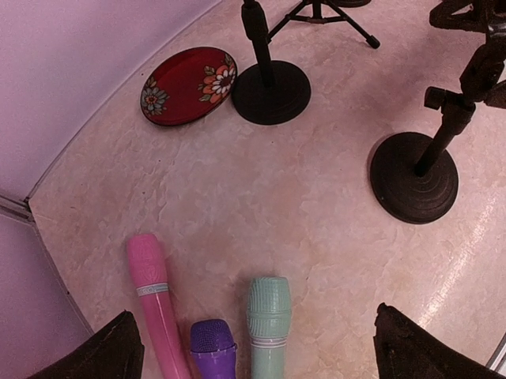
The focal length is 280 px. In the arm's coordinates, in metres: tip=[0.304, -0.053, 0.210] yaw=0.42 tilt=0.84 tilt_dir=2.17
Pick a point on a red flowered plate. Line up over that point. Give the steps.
Red flowered plate: pixel (186, 87)
Spot straight below the gripper: (294, 304)
Gap right in the image ≈ -0.141 m
Gap up in the image ≈ 0.312 m
Image right, in the arm's axes = (cos(yaw), sin(yaw)) = (cos(0.42), sin(0.42)) = (0.913, 0.408)
Image up, in the arm's axes = (-sin(yaw), cos(yaw)) = (-0.408, 0.913)
Move = gap right · image right + gap up · image up = -0.141 · (0.913, 0.408) + 0.312 · (-0.408, 0.913) = (-0.256, 0.227) m
Target = tip + move = (0.304, -0.053) + (-0.256, 0.227) = (0.048, 0.174) m
Distance to move = √((-0.256)² + 0.227²) = 0.342 m
Lined up before the move (within 0.02 m)? 0.342 ≥ 0.02, so no
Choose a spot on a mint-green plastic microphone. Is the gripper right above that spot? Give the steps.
Mint-green plastic microphone: pixel (269, 303)
Spot straight below the gripper: (294, 304)
Gap right in the image ≈ -0.021 m
Gap up in the image ≈ 0.003 m
Image right, in the arm's axes = (cos(yaw), sin(yaw)) = (cos(0.42), sin(0.42)) = (0.913, 0.408)
Image up, in the arm's axes = (-sin(yaw), cos(yaw)) = (-0.408, 0.913)
Move = gap right · image right + gap up · image up = -0.021 · (0.913, 0.408) + 0.003 · (-0.408, 0.913) = (-0.020, -0.006) m
Target = tip + move = (0.304, -0.053) + (-0.020, -0.006) = (0.284, -0.059) m
Distance to move = √((-0.020)² + (-0.006)²) = 0.021 m
Lined up (within 0.02 m)? 0.021 ≥ 0.02, so no
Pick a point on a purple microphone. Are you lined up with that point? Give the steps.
Purple microphone: pixel (213, 345)
Spot straight below the gripper: (294, 304)
Gap right in the image ≈ -0.077 m
Gap up in the image ≈ -0.039 m
Image right, in the arm's axes = (cos(yaw), sin(yaw)) = (cos(0.42), sin(0.42)) = (0.913, 0.408)
Image up, in the arm's axes = (-sin(yaw), cos(yaw)) = (-0.408, 0.913)
Move = gap right · image right + gap up · image up = -0.077 · (0.913, 0.408) + (-0.039) · (-0.408, 0.913) = (-0.054, -0.067) m
Target = tip + move = (0.304, -0.053) + (-0.054, -0.067) = (0.250, -0.120) m
Distance to move = √((-0.054)² + (-0.067)²) = 0.086 m
Lined up (within 0.02 m)? 0.086 ≥ 0.02, so no
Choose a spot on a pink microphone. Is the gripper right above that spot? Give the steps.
Pink microphone: pixel (148, 272)
Spot straight below the gripper: (294, 304)
Gap right in the image ≈ -0.155 m
Gap up in the image ≈ 0.034 m
Image right, in the arm's axes = (cos(yaw), sin(yaw)) = (cos(0.42), sin(0.42)) = (0.913, 0.408)
Image up, in the arm's axes = (-sin(yaw), cos(yaw)) = (-0.408, 0.913)
Move = gap right · image right + gap up · image up = -0.155 · (0.913, 0.408) + 0.034 · (-0.408, 0.913) = (-0.155, -0.032) m
Target = tip + move = (0.304, -0.053) + (-0.155, -0.032) = (0.149, -0.085) m
Distance to move = √((-0.155)² + (-0.032)²) = 0.158 m
Lined up (within 0.02 m)? 0.158 ≥ 0.02, so no
